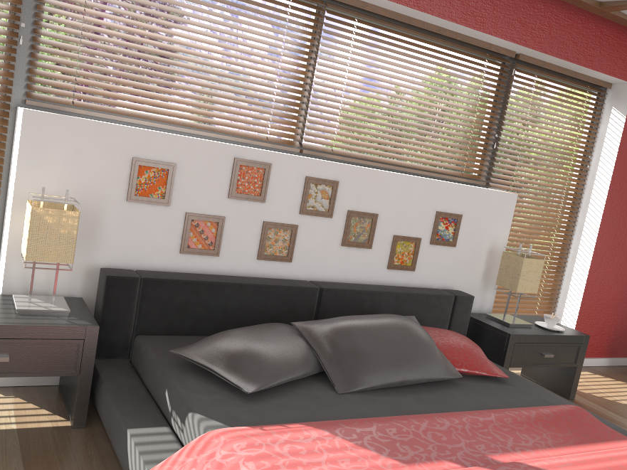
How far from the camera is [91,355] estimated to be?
2446 millimetres

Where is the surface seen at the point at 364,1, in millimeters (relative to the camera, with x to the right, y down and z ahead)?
(280, -1298, 3503)

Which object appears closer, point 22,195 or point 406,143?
point 22,195

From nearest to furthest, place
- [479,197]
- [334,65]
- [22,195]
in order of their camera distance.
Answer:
[22,195] < [334,65] < [479,197]

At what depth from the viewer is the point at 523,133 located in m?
4.42

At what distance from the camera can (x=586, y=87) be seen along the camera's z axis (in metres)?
4.52

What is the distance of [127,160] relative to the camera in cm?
280

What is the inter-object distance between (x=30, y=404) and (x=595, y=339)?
4046 millimetres

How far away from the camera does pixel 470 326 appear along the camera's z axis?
3.87 m

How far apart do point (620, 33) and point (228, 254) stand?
315cm

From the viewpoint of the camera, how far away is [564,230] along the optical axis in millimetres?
4748

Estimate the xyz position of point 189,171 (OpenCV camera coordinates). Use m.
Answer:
(-0.58, -0.30, 2.95)

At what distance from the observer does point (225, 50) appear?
129 inches

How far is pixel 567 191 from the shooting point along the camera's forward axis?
4755 millimetres

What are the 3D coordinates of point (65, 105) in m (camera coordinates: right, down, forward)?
(-1.16, -0.60, 2.91)

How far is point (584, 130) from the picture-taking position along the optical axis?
4710 millimetres

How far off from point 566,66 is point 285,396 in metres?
3.17

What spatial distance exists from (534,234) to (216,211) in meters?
2.55

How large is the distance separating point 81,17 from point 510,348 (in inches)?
112

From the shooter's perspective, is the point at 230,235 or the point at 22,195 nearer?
the point at 22,195

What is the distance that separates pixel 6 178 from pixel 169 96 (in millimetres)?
856

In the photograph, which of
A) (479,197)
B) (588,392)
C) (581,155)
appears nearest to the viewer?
(479,197)

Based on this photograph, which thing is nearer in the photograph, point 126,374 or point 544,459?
point 544,459
